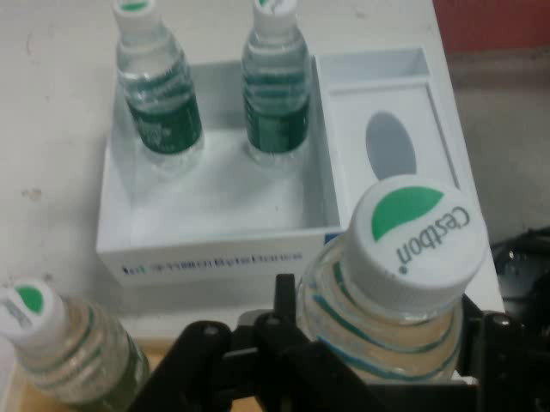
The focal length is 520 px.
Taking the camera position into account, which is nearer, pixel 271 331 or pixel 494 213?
pixel 271 331

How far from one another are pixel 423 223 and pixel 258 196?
376mm

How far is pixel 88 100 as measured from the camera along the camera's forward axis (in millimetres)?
572

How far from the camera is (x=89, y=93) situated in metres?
0.577

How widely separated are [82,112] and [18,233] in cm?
15.0

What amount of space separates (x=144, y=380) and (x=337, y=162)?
0.227 meters

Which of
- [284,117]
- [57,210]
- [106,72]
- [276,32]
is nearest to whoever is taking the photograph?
[276,32]

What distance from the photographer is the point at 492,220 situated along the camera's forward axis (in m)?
1.072

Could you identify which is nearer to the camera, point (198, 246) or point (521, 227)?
point (198, 246)

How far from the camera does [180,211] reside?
497 millimetres

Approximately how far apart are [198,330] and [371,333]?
0.048 meters

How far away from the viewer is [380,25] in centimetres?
62.3

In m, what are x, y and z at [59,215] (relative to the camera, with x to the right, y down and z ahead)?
(-0.207, 0.010, 0.502)

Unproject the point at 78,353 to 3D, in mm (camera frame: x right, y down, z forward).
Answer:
(-112, 85, 299)

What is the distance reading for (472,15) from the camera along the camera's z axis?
1.194 meters

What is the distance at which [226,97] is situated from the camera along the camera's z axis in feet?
1.744

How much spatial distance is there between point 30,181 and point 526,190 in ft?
3.165

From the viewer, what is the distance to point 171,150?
48.4 cm

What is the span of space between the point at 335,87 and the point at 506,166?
79.6cm

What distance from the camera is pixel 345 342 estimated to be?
0.146 meters

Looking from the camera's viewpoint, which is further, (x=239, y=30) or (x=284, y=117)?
(x=239, y=30)

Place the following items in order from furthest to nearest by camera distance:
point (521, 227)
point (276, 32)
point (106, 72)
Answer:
point (521, 227) → point (106, 72) → point (276, 32)

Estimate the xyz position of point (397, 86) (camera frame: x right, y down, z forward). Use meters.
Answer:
(0.111, -0.108, 0.474)
